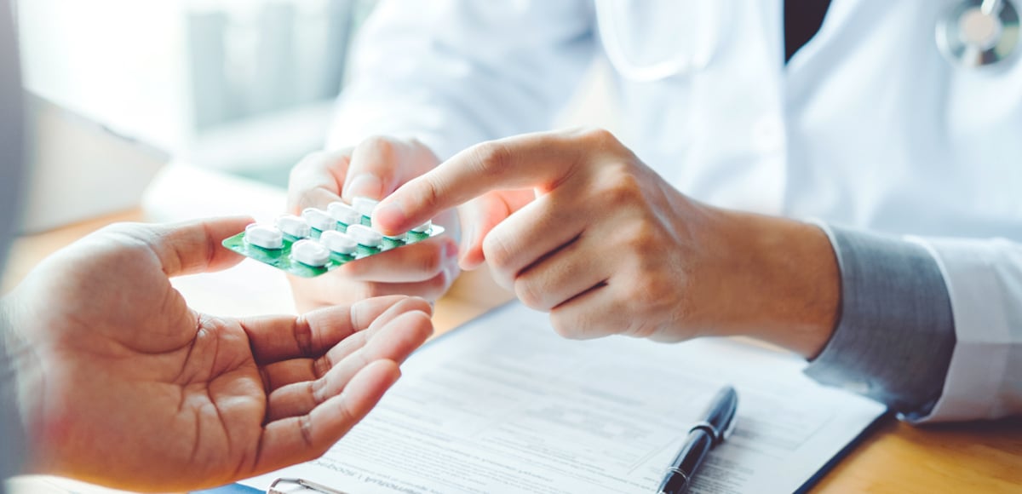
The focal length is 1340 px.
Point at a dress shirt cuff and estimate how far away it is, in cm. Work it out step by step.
Position in the image: (889, 322)
Edge pixels: (877, 234), (901, 416)
Size in the image = √((901 − 877)² + (416 − 234)²) = 184 px
Actual size ≈ 8.2 cm
Distance from the camera = focal length × actual size ÷ size in the image = 1340 × 8.2 ÷ 184 = 59.7 cm
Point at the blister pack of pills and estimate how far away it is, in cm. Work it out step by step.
Position in the image: (322, 238)
Edge pixels: (226, 247), (443, 228)
Size in the image = √((443 − 226)² + (247 − 228)²) = 218 px
Actual size ≈ 8.3 cm
Distance from the camera = focal length × actual size ÷ size in the image = 1340 × 8.3 ÷ 218 = 51.0 cm
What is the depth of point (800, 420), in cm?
58.6
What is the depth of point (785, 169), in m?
0.701
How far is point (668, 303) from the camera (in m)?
0.560
